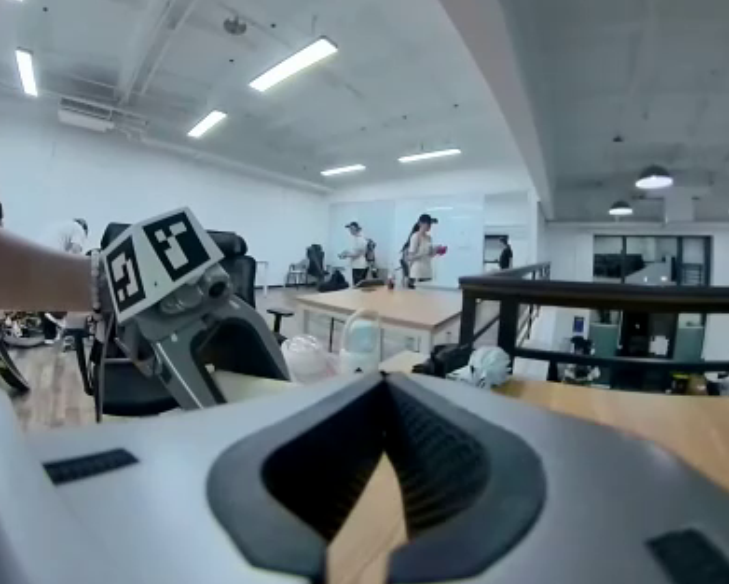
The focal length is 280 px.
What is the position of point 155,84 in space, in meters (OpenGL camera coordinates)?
(-3.637, 3.212, -3.316)

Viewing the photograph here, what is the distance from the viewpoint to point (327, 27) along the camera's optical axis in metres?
2.298

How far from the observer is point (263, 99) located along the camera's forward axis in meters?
4.024

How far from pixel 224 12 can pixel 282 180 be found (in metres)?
4.138

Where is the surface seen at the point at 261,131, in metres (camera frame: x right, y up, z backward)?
(-2.305, 3.357, -5.257)

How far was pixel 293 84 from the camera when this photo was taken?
11.662ft

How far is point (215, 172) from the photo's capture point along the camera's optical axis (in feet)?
16.920

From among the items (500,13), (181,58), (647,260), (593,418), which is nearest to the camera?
(593,418)

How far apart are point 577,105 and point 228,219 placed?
6659 millimetres

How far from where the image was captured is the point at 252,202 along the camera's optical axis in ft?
18.895

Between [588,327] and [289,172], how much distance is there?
8.555 metres

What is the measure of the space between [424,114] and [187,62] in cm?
401.0

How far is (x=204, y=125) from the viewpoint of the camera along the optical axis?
343.2cm

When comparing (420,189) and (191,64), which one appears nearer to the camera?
(191,64)

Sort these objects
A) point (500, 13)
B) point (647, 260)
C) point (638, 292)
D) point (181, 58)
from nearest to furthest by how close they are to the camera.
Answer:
point (638, 292) < point (500, 13) < point (181, 58) < point (647, 260)

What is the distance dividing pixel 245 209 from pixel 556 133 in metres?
6.377

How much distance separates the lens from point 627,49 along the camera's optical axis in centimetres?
153.8

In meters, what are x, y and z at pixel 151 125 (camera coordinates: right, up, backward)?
(-4.002, 2.790, -3.917)

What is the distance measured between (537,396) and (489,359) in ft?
0.510

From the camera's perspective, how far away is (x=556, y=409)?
0.550m

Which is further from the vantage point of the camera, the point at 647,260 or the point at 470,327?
the point at 647,260

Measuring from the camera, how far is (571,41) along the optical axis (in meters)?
1.763

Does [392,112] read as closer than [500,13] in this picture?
No
